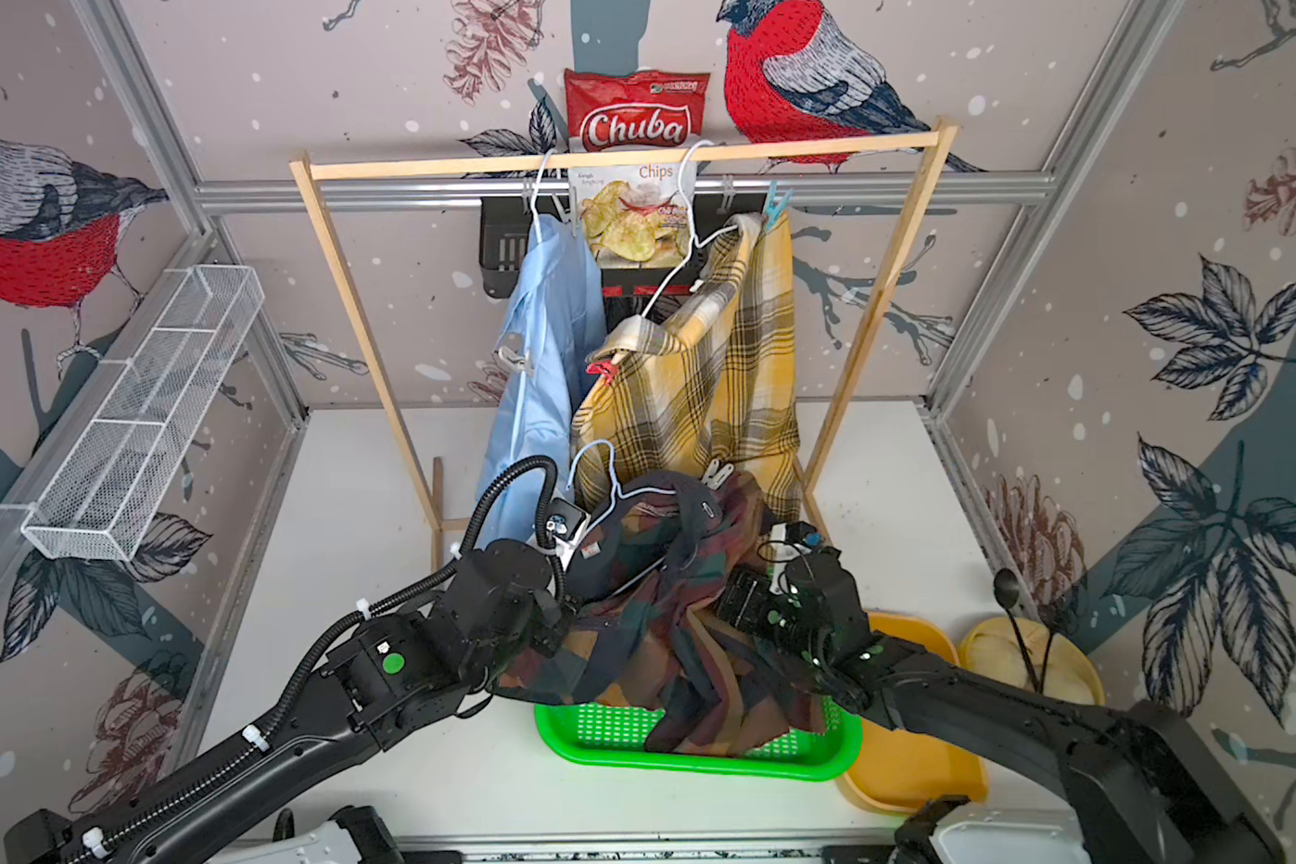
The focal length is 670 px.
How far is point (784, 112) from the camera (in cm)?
90.4
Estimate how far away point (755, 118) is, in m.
0.909
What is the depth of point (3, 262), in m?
0.673
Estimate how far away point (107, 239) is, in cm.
81.1
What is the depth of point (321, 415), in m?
1.254
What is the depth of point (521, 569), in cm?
51.9
